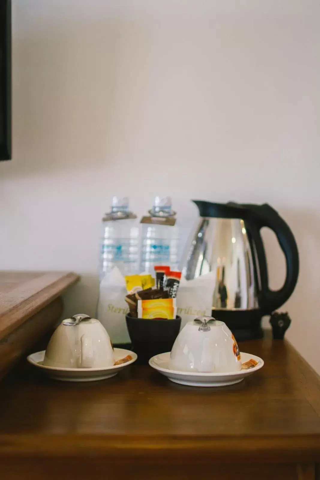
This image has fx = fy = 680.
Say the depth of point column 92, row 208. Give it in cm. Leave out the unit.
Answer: 121.1
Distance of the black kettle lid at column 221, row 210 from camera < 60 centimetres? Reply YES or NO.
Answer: NO.
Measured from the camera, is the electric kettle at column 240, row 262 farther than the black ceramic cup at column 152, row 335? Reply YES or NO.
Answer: YES.
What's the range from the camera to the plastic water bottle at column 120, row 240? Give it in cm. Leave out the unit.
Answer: 115.8
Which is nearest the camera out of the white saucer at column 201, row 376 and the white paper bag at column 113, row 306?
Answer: white saucer
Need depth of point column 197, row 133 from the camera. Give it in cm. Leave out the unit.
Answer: 121.7
